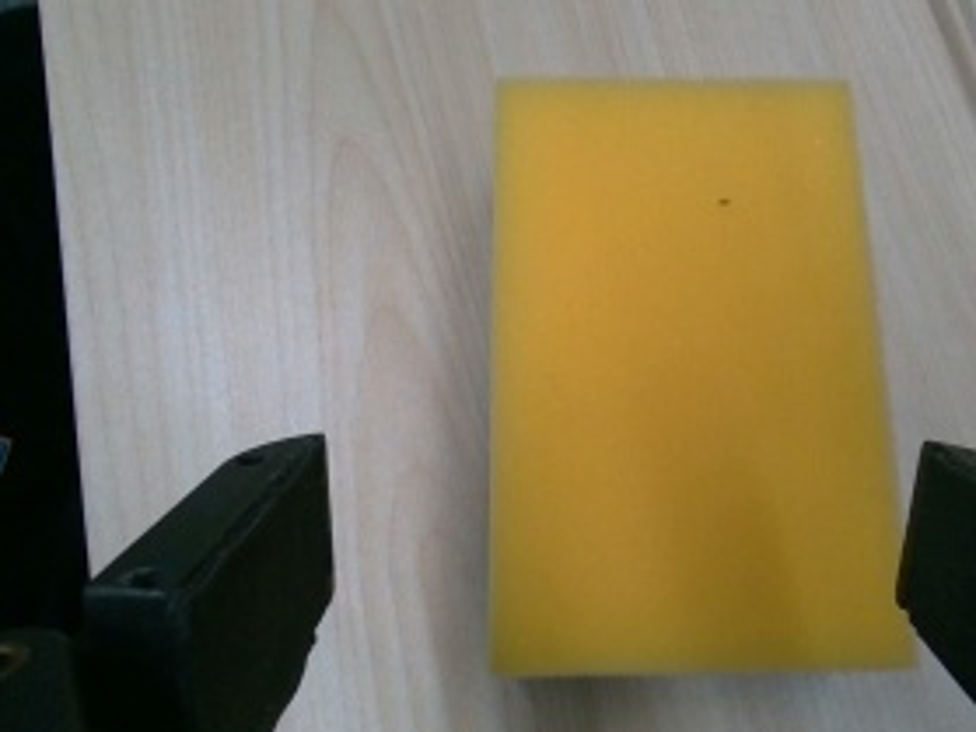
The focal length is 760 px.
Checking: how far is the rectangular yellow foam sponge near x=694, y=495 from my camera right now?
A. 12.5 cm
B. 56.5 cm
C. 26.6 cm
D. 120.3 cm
A
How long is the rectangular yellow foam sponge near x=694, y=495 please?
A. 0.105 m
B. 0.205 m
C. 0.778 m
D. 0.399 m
A
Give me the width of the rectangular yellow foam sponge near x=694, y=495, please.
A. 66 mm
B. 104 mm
A
